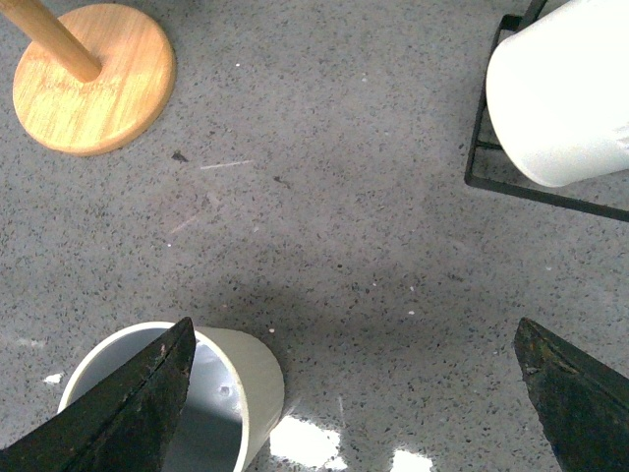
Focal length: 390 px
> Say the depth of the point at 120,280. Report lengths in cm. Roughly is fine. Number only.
27
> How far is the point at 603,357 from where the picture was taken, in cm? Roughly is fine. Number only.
23
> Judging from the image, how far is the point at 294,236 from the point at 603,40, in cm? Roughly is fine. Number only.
19
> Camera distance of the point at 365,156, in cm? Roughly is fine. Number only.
28
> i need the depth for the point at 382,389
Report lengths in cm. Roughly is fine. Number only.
24
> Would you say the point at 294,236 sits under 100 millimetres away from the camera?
No
